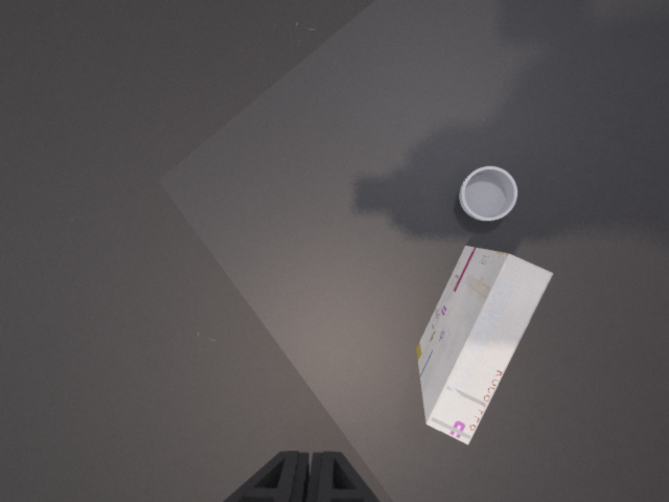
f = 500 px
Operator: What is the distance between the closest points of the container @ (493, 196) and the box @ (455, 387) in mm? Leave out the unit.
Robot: 17
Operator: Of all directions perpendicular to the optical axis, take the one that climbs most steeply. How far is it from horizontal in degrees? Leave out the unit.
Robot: 8
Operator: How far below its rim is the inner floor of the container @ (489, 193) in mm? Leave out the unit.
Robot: 19
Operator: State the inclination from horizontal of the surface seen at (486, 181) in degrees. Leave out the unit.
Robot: 1
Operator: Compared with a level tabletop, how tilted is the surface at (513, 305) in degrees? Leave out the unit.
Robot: 0
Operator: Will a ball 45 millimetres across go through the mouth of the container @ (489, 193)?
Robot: no
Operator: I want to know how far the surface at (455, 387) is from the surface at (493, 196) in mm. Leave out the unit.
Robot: 154
